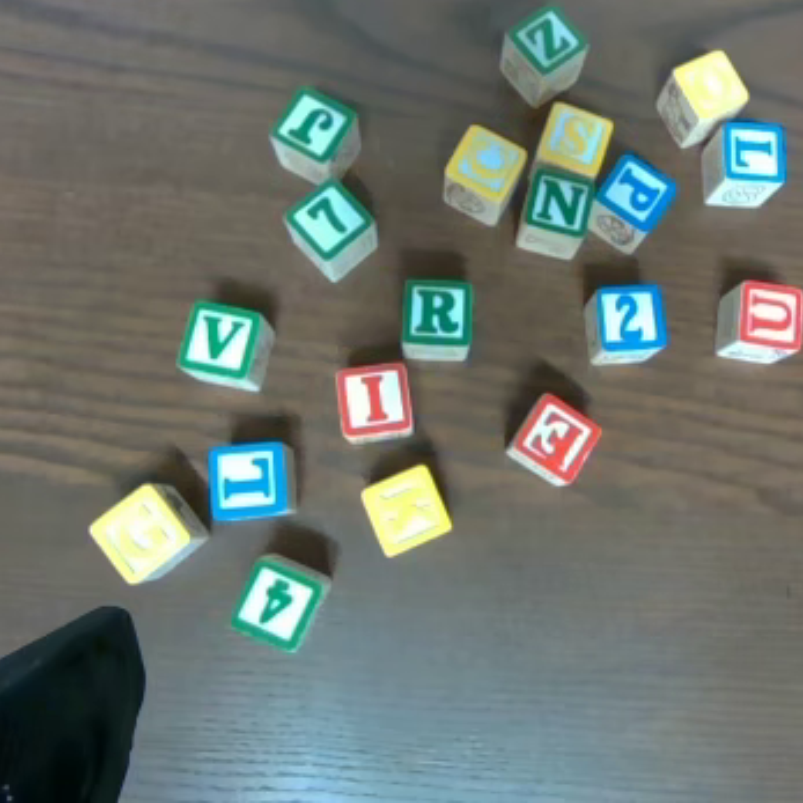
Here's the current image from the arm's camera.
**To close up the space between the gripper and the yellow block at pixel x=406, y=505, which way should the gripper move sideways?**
Left.

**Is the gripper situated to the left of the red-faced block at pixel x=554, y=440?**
Yes.

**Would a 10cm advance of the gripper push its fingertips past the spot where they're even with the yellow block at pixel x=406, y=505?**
No.

